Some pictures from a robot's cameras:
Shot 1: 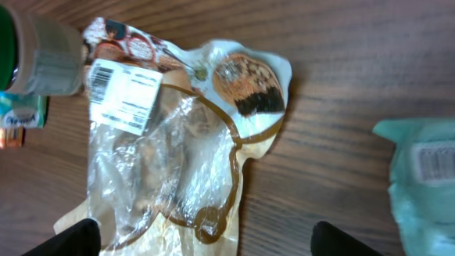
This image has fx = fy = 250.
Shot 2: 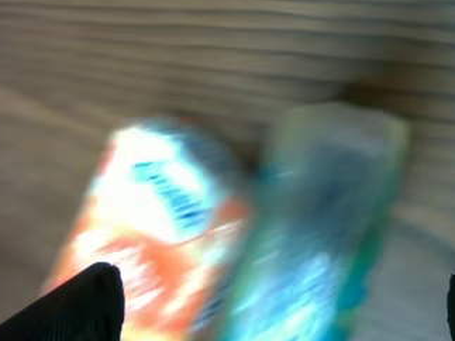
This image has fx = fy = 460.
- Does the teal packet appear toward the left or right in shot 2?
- right
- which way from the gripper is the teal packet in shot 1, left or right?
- left
